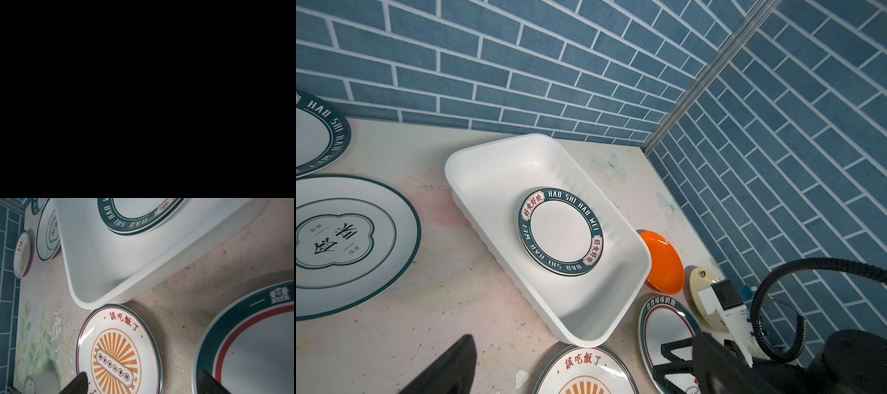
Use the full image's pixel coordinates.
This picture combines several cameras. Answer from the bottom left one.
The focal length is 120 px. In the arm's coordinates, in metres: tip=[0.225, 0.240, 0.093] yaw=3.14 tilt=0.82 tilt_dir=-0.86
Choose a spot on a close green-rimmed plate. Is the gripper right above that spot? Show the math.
Close green-rimmed plate: at (266, 353)
Going straight down, the gripper lands at: (175, 354)
Error right in the image ≈ 0.086 m
Error up in the image ≈ 0.011 m
Image right, in the arm's axes = (cos(yaw), sin(yaw)) = (cos(3.14), sin(3.14)) = (-1.000, 0.002)
Image up, in the arm's axes = (-sin(yaw), cos(yaw)) = (-0.002, -1.000)
Move = error right * image right + error up * image up = 0.086 * (-1.000, 0.002) + 0.011 * (-0.002, -1.000) = (-0.086, -0.011) m
Target = tip + move = (0.225, 0.240) + (-0.086, -0.011) = (0.139, 0.229) m
Distance to move = sqrt((-0.086)^2 + (-0.011)^2) = 0.087 m
Lined up (within 0.02 m)? 0.087 >= 0.02, so no
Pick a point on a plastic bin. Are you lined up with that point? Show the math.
Plastic bin: at (114, 267)
Going straight down, the gripper lands at: (175, 354)
Error right in the image ≈ -0.108 m
Error up in the image ≈ 0.133 m
Image right, in the arm's axes = (cos(yaw), sin(yaw)) = (cos(3.14), sin(3.14)) = (-1.000, 0.002)
Image up, in the arm's axes = (-sin(yaw), cos(yaw)) = (-0.002, -1.000)
Move = error right * image right + error up * image up = -0.108 * (-1.000, 0.002) + 0.133 * (-0.002, -1.000) = (0.108, -0.133) m
Target = tip + move = (0.225, 0.240) + (0.108, -0.133) = (0.333, 0.107) m
Distance to move = sqrt(0.108^2 + (-0.133)^2) = 0.171 m
Lined up (within 0.02 m)? 0.171 >= 0.02, so no
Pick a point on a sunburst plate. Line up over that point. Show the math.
Sunburst plate: at (119, 357)
Going straight down, the gripper lands at: (175, 354)
Error right in the image ≈ -0.093 m
Error up in the image ≈ -0.015 m
Image right, in the arm's axes = (cos(yaw), sin(yaw)) = (cos(3.14), sin(3.14)) = (-1.000, 0.002)
Image up, in the arm's axes = (-sin(yaw), cos(yaw)) = (-0.002, -1.000)
Move = error right * image right + error up * image up = -0.093 * (-1.000, 0.002) + (-0.015) * (-0.002, -1.000) = (0.093, 0.015) m
Target = tip + move = (0.225, 0.240) + (0.093, 0.015) = (0.318, 0.255) m
Distance to move = sqrt(0.093^2 + 0.015^2) = 0.094 m
Lined up to begin with (within 0.02 m)? 0.094 >= 0.02, so no
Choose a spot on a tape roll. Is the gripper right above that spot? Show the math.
Tape roll: at (41, 384)
Going straight down, the gripper lands at: (175, 354)
Error right in the image ≈ -0.299 m
Error up in the image ≈ -0.091 m
Image right, in the arm's axes = (cos(yaw), sin(yaw)) = (cos(3.14), sin(3.14)) = (-1.000, 0.002)
Image up, in the arm's axes = (-sin(yaw), cos(yaw)) = (-0.002, -1.000)
Move = error right * image right + error up * image up = -0.299 * (-1.000, 0.002) + (-0.091) * (-0.002, -1.000) = (0.299, 0.090) m
Target = tip + move = (0.225, 0.240) + (0.299, 0.090) = (0.524, 0.330) m
Distance to move = sqrt(0.299^2 + 0.090^2) = 0.312 m
Lined up (within 0.02 m)? 0.312 >= 0.02, so no
